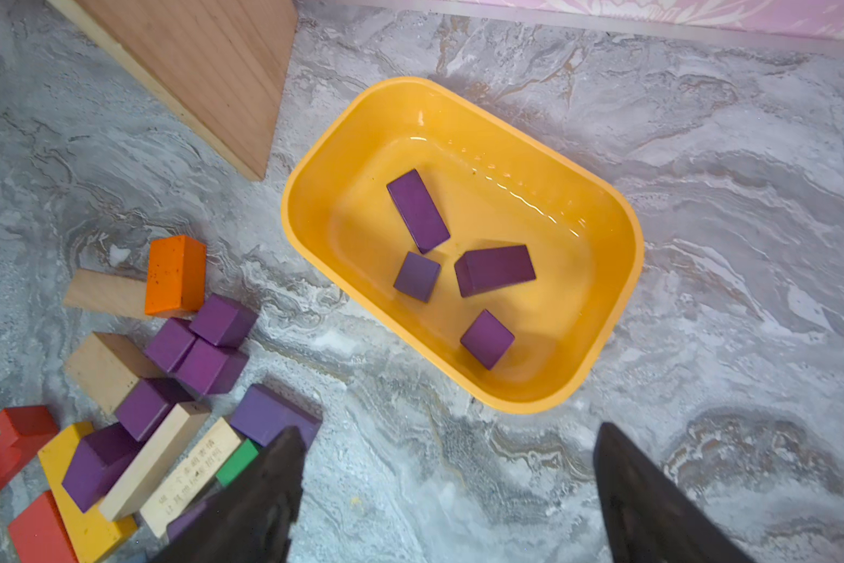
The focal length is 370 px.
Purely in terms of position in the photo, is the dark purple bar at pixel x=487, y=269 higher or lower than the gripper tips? Higher.
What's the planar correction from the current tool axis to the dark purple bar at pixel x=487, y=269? Right by 3.4 centimetres; down by 6.3 centimetres.
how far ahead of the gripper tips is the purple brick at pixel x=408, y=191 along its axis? About 23.5 centimetres.
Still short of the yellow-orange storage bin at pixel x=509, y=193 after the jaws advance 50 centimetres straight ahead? Nope.
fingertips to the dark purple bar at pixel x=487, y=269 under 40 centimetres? Yep.
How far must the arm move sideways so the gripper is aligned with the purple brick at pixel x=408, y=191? Left by 3.2 centimetres.
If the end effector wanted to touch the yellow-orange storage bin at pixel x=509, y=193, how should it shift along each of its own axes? Right by 5.8 centimetres; down by 2.6 centimetres; forward by 24.8 centimetres.
